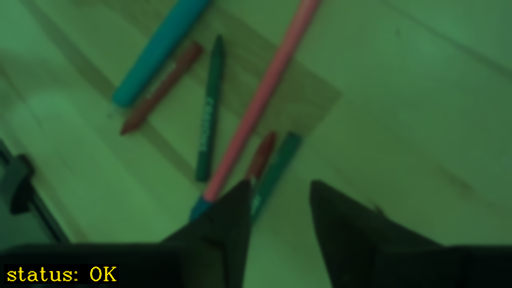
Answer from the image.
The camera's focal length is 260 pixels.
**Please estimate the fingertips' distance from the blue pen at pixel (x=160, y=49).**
The gap is 11.9 centimetres.

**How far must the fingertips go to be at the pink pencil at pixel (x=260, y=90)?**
It's 5.8 centimetres.

